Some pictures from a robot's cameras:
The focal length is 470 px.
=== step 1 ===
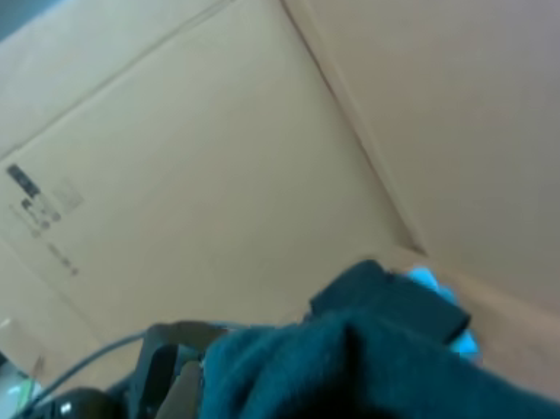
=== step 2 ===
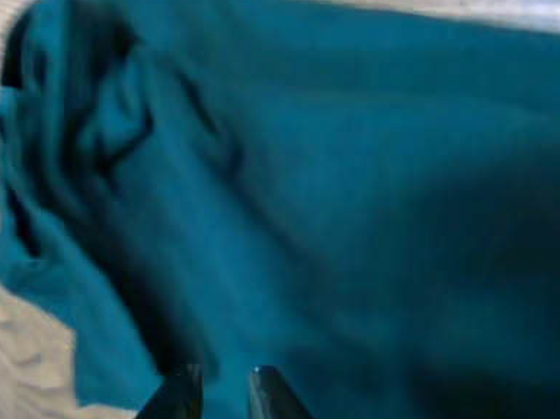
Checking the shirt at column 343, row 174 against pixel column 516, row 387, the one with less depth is pixel column 516, row 387.
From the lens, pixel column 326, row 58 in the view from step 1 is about 838 millimetres away.
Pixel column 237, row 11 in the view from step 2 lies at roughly 184 millimetres from the camera.
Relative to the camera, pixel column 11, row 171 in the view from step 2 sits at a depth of 178 millimetres.
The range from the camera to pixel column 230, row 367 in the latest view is 172 millimetres.
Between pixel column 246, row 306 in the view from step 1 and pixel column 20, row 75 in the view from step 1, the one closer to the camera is pixel column 20, row 75 in the view from step 1.
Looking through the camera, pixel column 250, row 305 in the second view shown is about 167 millimetres away.
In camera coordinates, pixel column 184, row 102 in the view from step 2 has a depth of 177 millimetres.
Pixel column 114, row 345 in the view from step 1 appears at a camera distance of 902 millimetres.
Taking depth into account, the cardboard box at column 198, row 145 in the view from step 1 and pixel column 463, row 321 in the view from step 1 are 538 millimetres apart.
